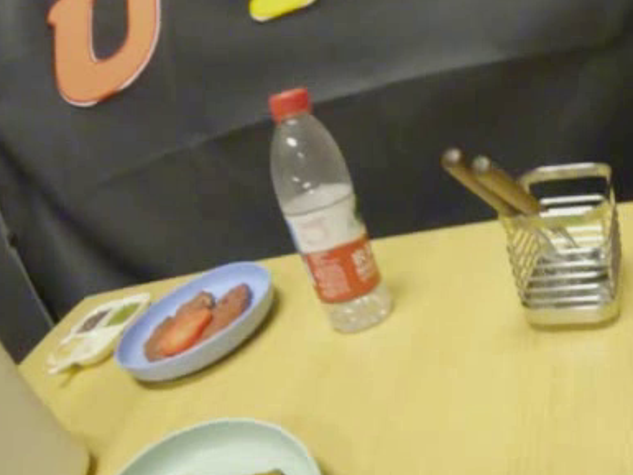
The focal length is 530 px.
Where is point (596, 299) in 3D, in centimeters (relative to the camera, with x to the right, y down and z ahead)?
(19.5, 5.0, 33.1)

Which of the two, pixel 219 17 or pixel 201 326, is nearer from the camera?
pixel 201 326

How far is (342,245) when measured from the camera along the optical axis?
441 millimetres

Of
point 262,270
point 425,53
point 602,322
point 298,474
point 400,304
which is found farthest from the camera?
point 425,53

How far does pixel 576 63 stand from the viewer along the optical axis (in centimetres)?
59.1

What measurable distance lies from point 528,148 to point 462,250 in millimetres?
211

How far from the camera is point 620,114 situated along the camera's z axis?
1.936 feet

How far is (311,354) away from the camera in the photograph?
458mm

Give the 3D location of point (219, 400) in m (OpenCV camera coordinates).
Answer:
(-0.098, 0.150, 0.443)

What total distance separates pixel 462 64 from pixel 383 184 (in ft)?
0.714

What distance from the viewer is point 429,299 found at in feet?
1.573

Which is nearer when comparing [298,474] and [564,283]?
[298,474]

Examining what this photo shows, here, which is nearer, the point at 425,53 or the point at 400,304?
the point at 400,304

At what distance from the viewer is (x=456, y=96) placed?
2.197 feet

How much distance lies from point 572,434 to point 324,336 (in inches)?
10.64

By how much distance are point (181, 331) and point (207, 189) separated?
372mm

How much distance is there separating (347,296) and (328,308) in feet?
0.082

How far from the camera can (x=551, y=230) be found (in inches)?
14.03

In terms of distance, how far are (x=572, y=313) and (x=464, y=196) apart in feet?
1.299

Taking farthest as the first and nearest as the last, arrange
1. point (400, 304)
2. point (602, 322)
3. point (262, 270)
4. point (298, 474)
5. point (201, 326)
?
point (262, 270), point (201, 326), point (400, 304), point (602, 322), point (298, 474)

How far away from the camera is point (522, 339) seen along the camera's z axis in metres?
0.359

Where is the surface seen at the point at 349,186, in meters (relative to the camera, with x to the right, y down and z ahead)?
(0.026, -0.047, 0.441)

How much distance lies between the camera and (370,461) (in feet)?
0.976
